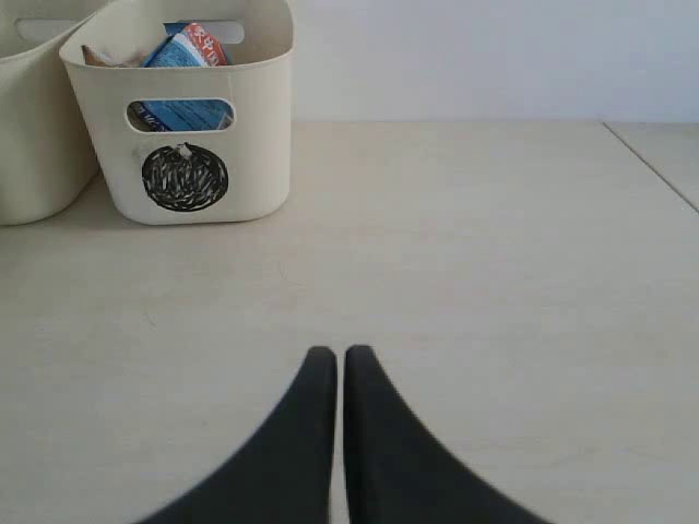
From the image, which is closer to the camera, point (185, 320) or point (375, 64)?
point (185, 320)

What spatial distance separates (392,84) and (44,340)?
0.451 meters

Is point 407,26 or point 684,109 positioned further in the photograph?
point 684,109

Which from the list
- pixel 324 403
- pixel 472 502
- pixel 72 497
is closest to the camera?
pixel 472 502

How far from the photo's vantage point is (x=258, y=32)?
581 mm

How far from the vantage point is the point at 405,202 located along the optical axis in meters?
0.512

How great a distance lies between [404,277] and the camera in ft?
1.375

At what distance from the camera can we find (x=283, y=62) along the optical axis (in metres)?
0.408

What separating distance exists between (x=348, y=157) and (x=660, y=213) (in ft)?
1.009

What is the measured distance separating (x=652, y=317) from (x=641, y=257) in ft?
0.246

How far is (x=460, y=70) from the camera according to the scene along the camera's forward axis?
0.627 metres

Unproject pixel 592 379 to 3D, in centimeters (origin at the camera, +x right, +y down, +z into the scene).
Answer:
(15.3, 8.8, 34.0)

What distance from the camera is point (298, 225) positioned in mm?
478

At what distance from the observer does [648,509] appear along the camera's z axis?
0.273 metres

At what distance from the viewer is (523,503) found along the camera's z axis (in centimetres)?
27.5

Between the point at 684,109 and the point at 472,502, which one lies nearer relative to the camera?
the point at 472,502

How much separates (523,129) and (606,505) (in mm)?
474

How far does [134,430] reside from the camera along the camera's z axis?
305 mm

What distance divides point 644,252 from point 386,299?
0.227 metres

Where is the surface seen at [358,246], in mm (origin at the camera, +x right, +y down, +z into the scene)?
(9, 6, 453)

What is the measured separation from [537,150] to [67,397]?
0.515 metres

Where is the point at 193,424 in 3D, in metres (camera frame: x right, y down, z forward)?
(-0.088, 0.105, 0.309)

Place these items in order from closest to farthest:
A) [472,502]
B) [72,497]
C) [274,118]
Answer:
1. [472,502]
2. [72,497]
3. [274,118]
